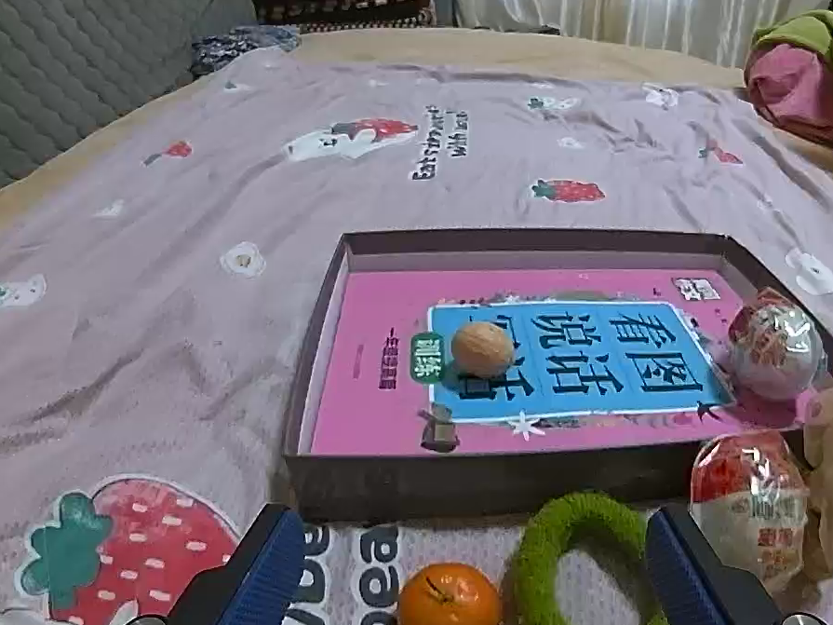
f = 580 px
Is the walnut at pixel (483, 349) under 0.017 meters wide? (Y/N) N
which way does the walnut at pixel (483, 349) move in the image to get to the tangerine at pixel (447, 611), up or down? Down
Answer farther or closer: relative to the camera, which way must the tangerine at pixel (447, 611) move to reach the walnut at pixel (483, 349)? Farther
The tangerine at pixel (447, 611) is fixed. To meet it, should the book at pixel (544, 375) go farther from the camera or closer to the camera? Reply with one of those two words. Closer
with the tangerine at pixel (447, 611) as reference, is the book at pixel (544, 375) up or down in the image Up
